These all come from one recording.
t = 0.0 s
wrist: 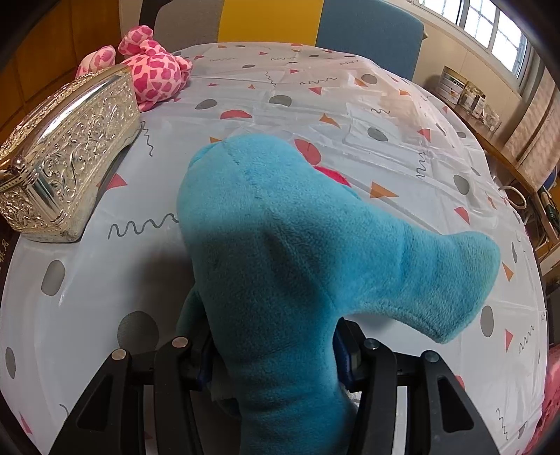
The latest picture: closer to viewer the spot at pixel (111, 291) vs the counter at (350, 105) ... the spot at pixel (111, 291)
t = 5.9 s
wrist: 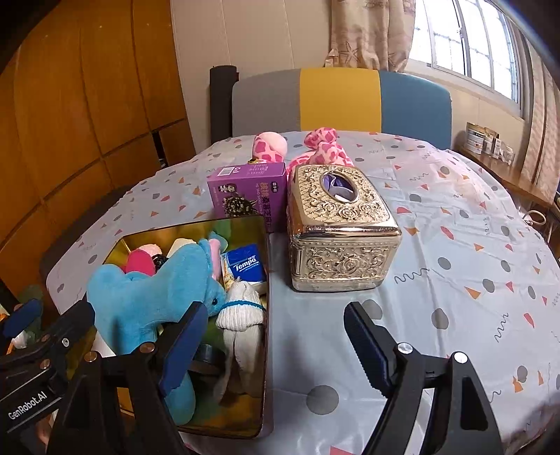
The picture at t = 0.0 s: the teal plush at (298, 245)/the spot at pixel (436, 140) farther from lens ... the spot at pixel (436, 140)
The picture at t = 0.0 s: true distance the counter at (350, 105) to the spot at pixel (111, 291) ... 34.5cm
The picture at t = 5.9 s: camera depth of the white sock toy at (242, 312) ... 19.4cm
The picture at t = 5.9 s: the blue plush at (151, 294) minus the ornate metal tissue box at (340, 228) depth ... -4.6cm
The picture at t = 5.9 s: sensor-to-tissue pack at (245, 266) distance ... 26.6cm
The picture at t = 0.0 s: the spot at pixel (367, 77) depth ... 27.9cm
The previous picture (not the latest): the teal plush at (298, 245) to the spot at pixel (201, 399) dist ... 9.6cm
